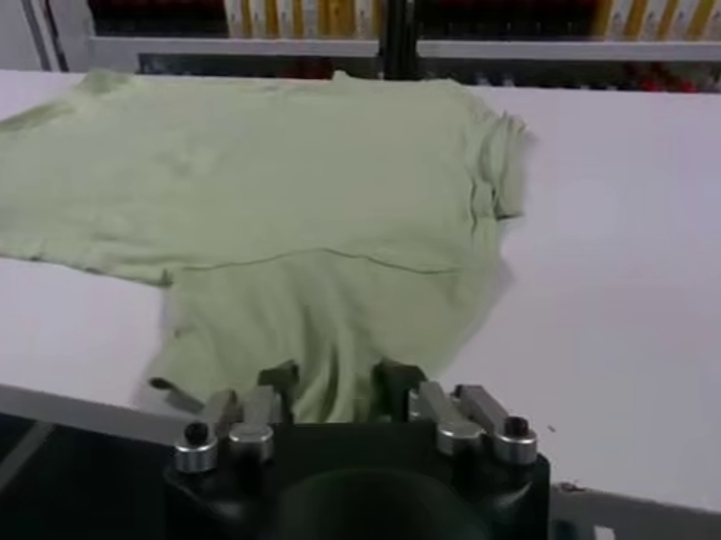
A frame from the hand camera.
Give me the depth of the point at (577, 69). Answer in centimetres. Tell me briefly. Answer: The camera is separated from the point at (577, 69) by 133.0 centimetres.
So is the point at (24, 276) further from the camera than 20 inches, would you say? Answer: No.
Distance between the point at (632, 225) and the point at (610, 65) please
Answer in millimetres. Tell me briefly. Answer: The distance from the point at (632, 225) to the point at (610, 65) is 1154 millimetres.
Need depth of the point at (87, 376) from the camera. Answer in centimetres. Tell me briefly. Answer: The depth of the point at (87, 376) is 27.5 centimetres.
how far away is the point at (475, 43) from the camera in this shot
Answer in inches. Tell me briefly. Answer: In camera coordinates, the point at (475, 43) has a depth of 50.8 inches.
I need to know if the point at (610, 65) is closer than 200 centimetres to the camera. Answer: Yes.
